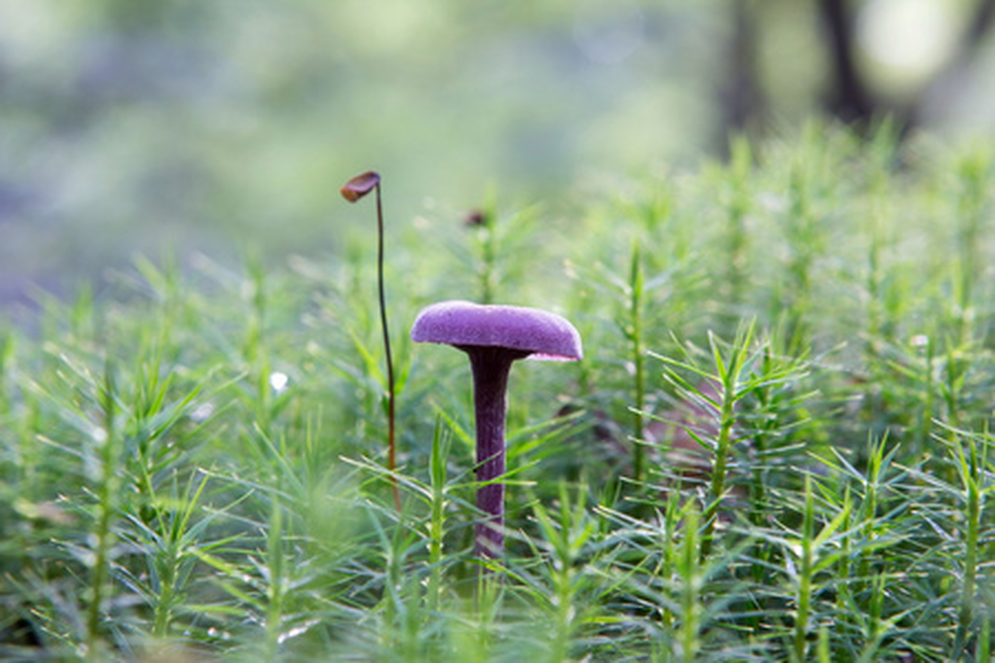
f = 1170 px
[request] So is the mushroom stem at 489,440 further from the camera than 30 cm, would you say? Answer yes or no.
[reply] no
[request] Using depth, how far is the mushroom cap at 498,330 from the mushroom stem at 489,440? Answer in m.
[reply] The distance is about 0.019 m.
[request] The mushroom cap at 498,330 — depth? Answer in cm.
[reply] That's 16.3 cm.
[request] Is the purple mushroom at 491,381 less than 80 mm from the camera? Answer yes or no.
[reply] no
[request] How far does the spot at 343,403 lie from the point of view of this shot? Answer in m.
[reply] I'd estimate 0.204 m.
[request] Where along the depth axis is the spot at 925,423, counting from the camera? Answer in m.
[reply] Around 0.188 m.
